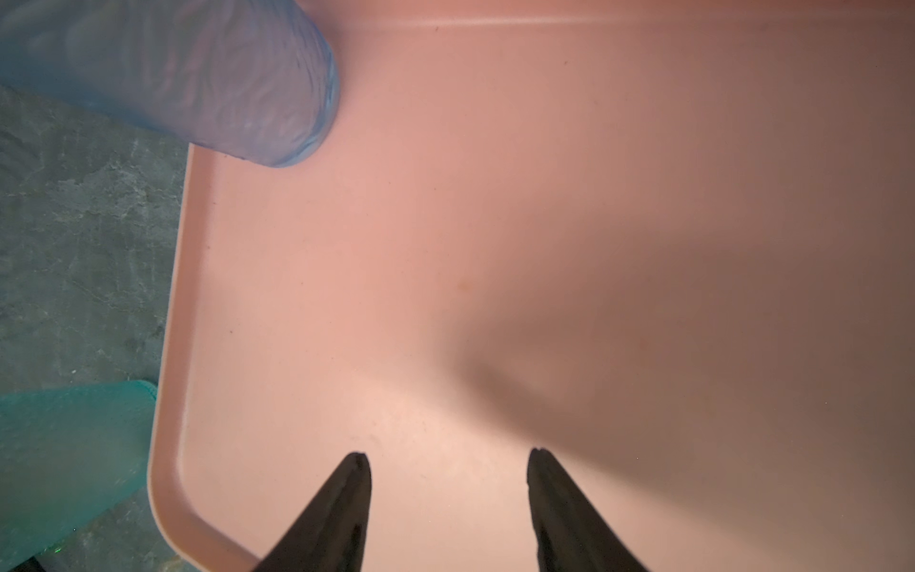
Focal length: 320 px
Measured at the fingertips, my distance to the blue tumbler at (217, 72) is 5 inches.
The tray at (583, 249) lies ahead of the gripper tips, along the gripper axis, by 2 inches.
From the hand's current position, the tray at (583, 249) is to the right.
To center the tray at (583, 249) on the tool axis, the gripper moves 2 inches right and 2 inches up.
